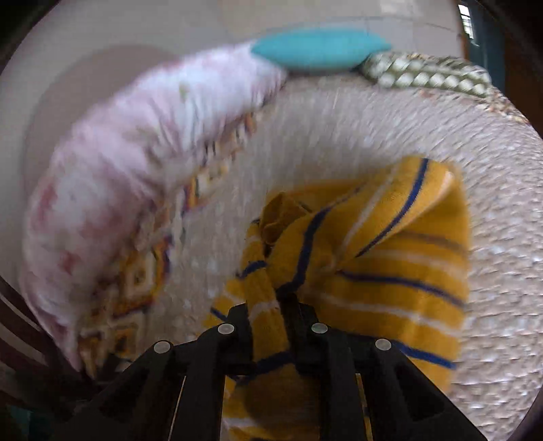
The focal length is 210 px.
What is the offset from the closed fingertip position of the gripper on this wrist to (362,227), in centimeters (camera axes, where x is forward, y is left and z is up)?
(-3.0, -4.7, 4.0)

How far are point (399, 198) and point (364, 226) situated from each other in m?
0.025

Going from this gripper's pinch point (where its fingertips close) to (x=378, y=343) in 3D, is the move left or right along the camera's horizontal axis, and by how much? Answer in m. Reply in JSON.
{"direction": "right", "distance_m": 0.040}

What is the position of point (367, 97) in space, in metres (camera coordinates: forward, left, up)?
(0.343, -0.216, 0.295)

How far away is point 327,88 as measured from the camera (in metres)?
0.427

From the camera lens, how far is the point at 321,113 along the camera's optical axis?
1.141ft

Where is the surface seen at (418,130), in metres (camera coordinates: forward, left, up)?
(0.240, -0.244, 0.168)

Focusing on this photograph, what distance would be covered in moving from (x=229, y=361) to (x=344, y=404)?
0.042 meters

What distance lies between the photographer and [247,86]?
0.446 m

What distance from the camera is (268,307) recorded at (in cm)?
8.2

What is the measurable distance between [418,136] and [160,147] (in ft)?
1.506

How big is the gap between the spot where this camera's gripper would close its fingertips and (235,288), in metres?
0.038

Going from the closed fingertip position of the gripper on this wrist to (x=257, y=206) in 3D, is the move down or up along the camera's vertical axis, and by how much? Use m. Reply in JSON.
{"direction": "up", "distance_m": 0.070}

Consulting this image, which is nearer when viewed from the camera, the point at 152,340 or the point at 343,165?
the point at 152,340

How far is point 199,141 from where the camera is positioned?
0.434 m

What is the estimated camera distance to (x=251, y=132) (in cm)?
39.1

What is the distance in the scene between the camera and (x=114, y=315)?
0.780ft

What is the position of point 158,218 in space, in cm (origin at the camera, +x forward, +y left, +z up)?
(32.7, 18.9, 2.6)

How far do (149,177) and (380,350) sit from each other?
1.558ft

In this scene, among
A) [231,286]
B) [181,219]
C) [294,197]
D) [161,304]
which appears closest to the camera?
[231,286]

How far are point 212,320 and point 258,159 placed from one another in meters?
0.252

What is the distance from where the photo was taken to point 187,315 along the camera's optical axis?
0.197 meters

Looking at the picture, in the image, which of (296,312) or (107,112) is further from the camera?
(107,112)

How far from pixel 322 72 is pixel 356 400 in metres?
0.804

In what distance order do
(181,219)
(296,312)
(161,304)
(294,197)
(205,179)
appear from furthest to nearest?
1. (205,179)
2. (181,219)
3. (161,304)
4. (294,197)
5. (296,312)

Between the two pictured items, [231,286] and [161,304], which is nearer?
[231,286]

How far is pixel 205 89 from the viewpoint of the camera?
0.362m
